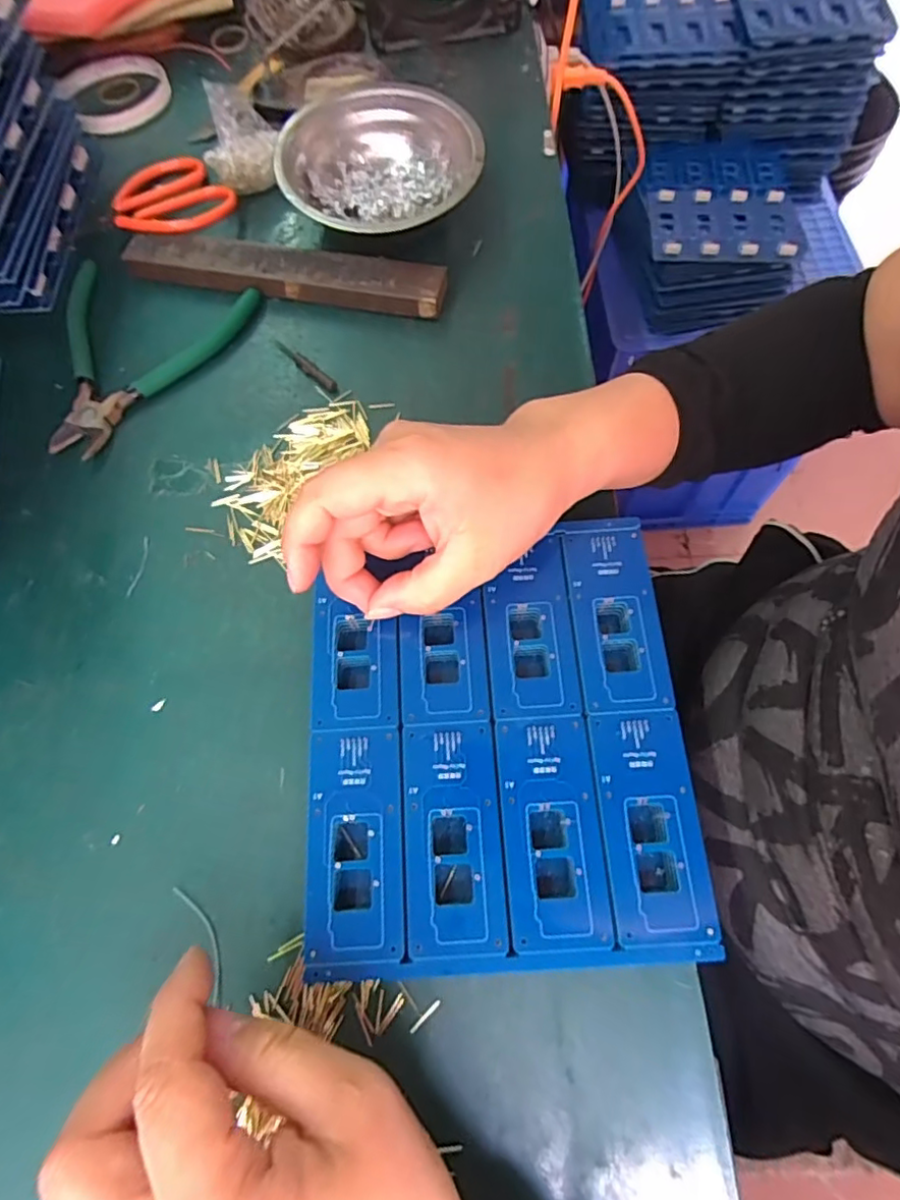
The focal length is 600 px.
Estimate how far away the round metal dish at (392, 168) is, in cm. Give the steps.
Endpoints: (274, 159), (484, 159)
Physical size ≈ 13.7 cm
Size in the image = 484 - 274 = 210 px
Depth = focal length · physical size / size in the image = 600 · 13.7 / 210 = 39.1 cm
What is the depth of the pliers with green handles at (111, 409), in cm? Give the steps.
Endpoints: (90, 259), (55, 455)
Physical size ≈ 12.2 cm
Size in the image = √((90 - 55)² + (455 - 259)²) = 199 px
Depth = focal length · physical size / size in the image = 600 · 12.2 / 199 = 36.8 cm
